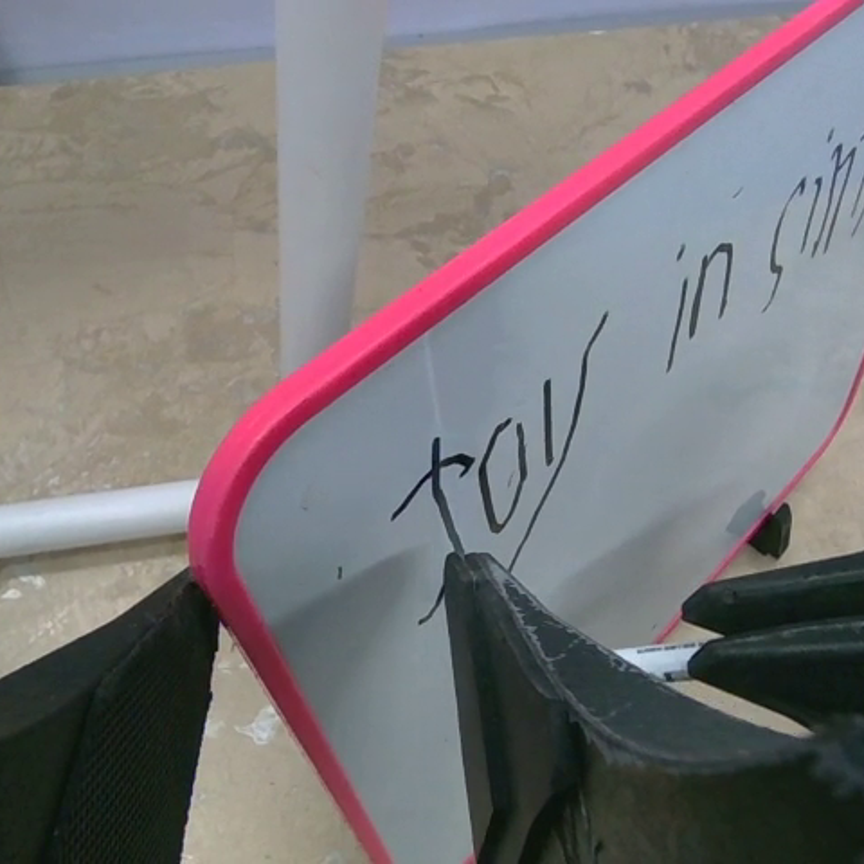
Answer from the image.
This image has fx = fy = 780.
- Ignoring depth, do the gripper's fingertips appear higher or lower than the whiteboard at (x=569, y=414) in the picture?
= lower
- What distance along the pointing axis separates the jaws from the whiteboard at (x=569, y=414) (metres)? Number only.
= 0.05
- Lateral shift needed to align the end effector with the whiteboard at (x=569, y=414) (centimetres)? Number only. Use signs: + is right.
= 5
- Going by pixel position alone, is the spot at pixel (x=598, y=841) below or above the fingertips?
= below
